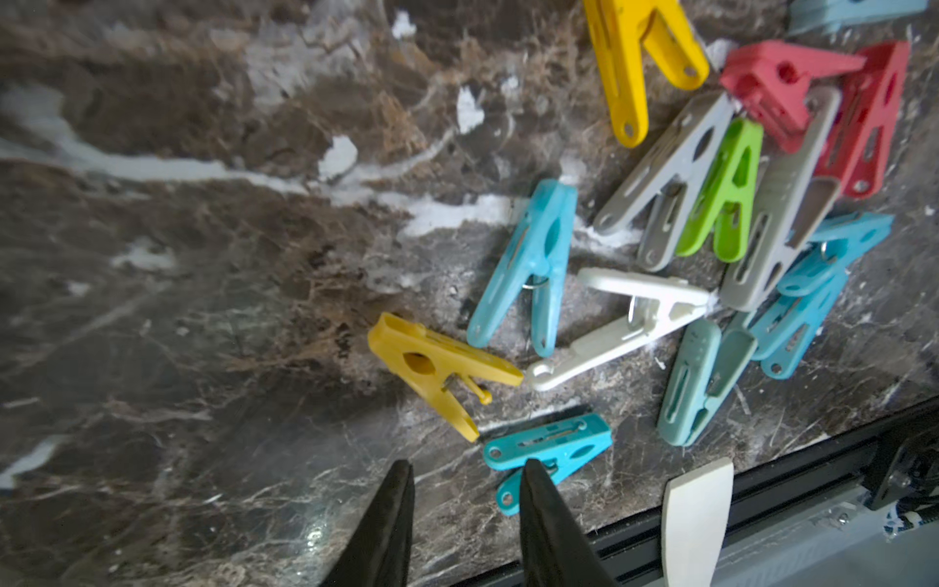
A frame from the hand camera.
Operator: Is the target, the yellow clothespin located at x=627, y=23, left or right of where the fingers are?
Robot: Right.
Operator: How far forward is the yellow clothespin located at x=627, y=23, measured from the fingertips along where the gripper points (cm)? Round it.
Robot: 5cm.
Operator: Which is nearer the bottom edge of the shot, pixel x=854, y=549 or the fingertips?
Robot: Pixel x=854, y=549.
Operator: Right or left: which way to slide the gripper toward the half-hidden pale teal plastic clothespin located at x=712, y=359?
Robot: Right.
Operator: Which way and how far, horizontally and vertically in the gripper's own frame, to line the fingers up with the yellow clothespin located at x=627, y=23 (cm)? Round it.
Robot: Right by 4cm / up by 11cm.
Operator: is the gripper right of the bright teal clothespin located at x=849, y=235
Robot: No.
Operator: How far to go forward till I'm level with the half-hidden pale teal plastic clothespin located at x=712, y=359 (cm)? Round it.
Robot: 5cm.
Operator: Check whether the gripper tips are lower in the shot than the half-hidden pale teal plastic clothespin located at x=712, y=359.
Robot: Yes.
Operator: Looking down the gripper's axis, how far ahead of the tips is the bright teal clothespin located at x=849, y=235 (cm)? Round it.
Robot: 8cm.
